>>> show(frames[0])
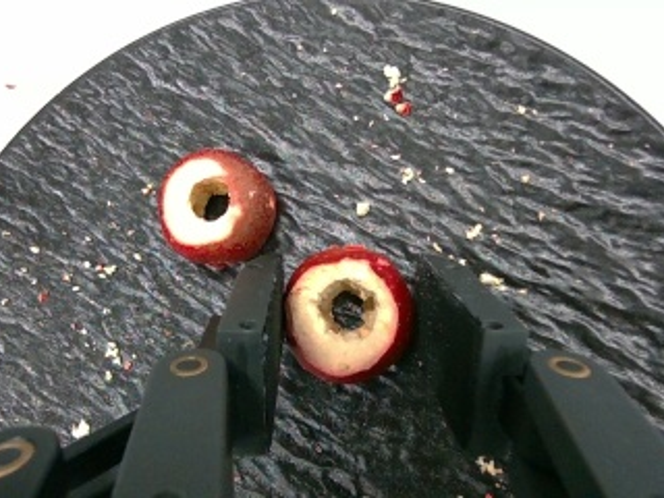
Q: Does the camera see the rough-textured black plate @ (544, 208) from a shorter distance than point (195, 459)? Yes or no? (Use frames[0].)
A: no
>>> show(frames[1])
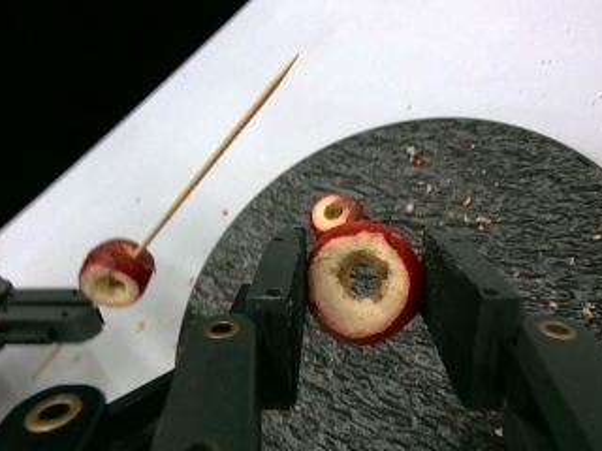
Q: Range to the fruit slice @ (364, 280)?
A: 19.6 cm
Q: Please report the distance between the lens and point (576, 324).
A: 6.3 cm
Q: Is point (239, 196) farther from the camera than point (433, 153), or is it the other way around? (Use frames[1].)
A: point (239, 196)
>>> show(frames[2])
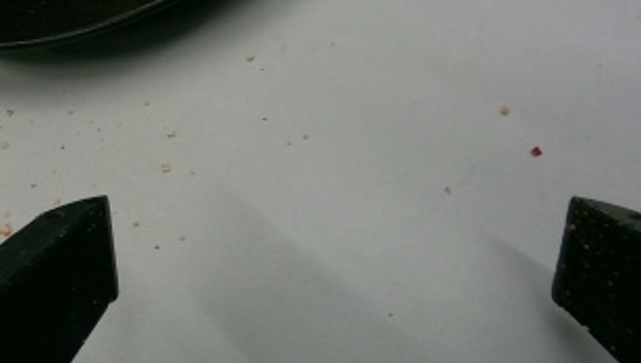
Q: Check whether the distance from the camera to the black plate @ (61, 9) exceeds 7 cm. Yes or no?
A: yes
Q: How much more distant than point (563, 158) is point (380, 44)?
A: 2.9 cm
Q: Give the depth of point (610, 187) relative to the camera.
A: 11.7 cm
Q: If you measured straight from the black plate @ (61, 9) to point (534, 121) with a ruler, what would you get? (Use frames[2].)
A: 16.7 cm
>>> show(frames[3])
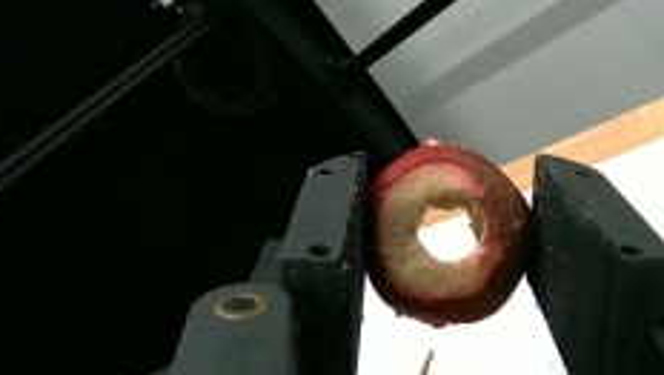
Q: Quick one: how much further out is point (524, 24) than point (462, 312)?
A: 132.4 cm
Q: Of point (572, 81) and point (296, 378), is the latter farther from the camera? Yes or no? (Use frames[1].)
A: no
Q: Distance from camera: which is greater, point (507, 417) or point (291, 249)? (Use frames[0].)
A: point (291, 249)
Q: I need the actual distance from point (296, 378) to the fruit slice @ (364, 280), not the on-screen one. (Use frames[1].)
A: 12.4 cm
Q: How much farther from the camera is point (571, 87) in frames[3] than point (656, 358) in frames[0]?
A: 136.1 cm
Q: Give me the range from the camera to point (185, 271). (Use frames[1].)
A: 27.6 cm
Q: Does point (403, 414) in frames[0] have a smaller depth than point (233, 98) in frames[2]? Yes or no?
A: yes
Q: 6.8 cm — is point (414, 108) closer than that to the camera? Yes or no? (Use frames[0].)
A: no
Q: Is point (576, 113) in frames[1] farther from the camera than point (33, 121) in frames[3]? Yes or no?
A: no
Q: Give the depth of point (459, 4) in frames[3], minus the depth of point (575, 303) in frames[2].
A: 139.4 cm
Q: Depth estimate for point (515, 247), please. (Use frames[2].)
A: 11.2 cm
